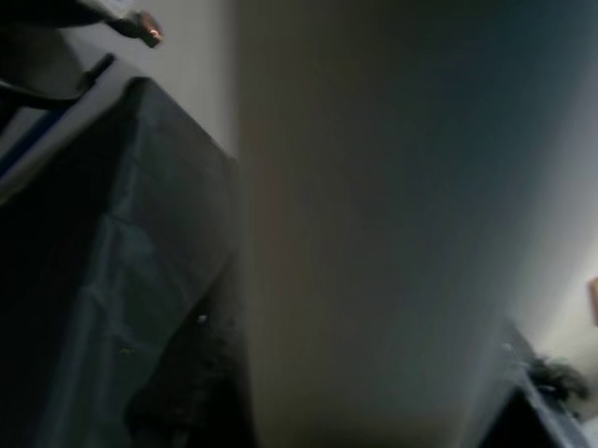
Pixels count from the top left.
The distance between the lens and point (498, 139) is 3.7 centimeters.
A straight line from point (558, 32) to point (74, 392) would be 29.5 centimeters long.
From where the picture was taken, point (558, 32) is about 3.4 centimeters away.
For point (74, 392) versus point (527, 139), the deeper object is point (74, 392).
